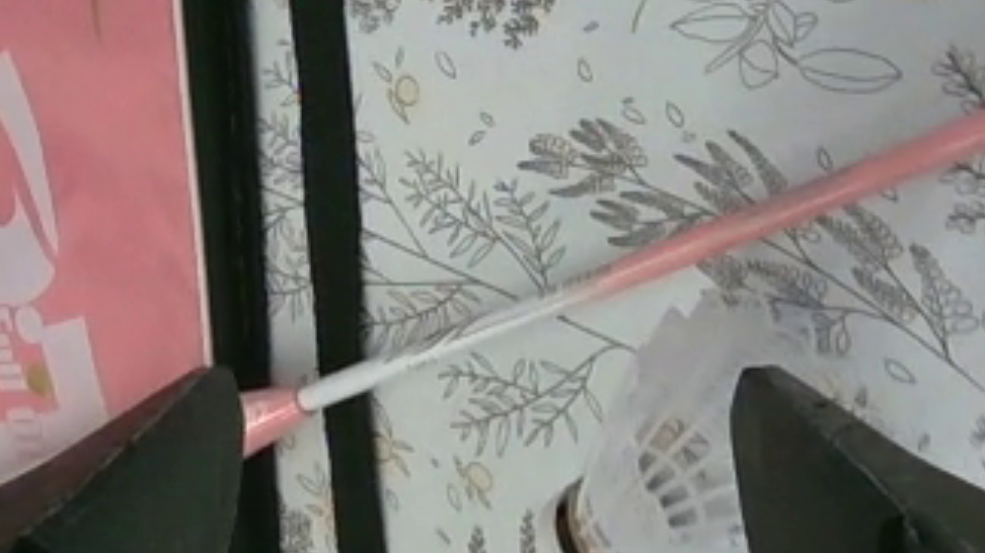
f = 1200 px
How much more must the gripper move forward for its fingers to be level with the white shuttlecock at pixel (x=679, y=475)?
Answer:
Still 4.8 cm.
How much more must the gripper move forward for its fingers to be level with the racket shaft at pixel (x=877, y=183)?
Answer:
Still 6.4 cm.
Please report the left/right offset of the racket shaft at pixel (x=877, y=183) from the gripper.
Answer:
Roughly 7.1 cm to the right.
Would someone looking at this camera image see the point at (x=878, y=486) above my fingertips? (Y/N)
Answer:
N.
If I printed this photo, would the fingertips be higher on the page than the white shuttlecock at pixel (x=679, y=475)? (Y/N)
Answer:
Y.
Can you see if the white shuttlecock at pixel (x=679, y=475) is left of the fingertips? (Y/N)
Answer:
N
